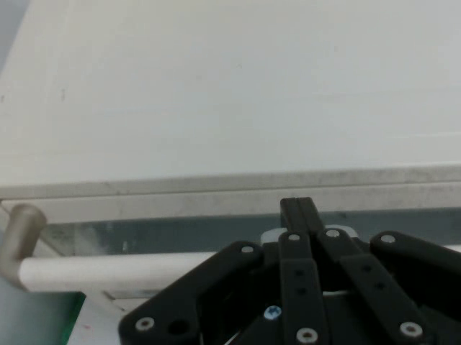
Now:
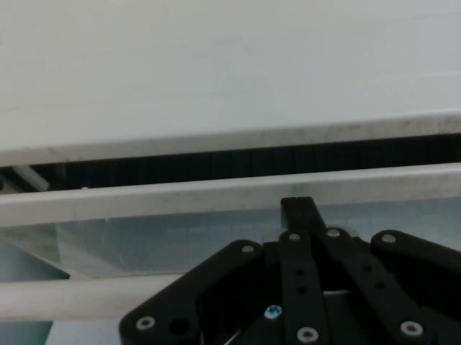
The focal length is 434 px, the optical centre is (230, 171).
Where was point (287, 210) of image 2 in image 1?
on the gripper
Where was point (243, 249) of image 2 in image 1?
on the gripper
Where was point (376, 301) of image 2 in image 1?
on the gripper
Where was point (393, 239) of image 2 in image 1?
on the gripper
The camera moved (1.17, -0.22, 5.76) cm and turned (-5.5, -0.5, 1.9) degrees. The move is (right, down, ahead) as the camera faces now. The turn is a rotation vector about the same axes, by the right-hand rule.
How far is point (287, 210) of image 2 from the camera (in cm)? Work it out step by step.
In image 1: it moves with the camera, so can't triangulate
Depth ≈ 17.2 cm
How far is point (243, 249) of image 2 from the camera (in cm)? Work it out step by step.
In image 1: it moves with the camera, so can't triangulate
Depth ≈ 13.9 cm
